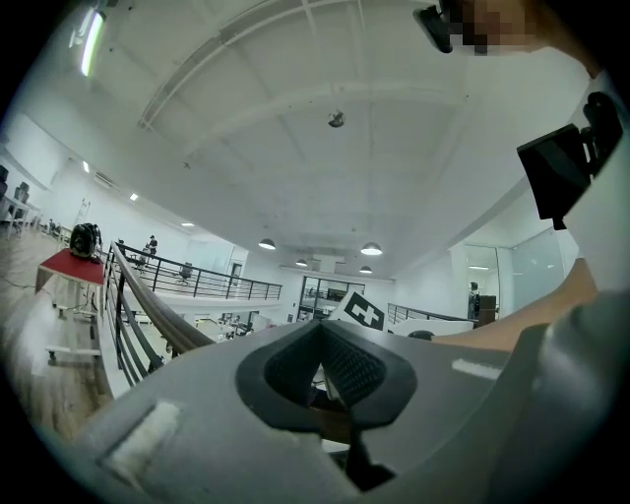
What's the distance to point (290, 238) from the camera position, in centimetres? 694.8 centimetres
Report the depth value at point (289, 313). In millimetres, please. 7511 millimetres
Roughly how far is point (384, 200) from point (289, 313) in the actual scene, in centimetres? 696.2 centimetres
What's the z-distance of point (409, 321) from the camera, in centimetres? 135.0 centimetres
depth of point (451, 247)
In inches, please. 83.7 inches
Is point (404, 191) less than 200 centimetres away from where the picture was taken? No
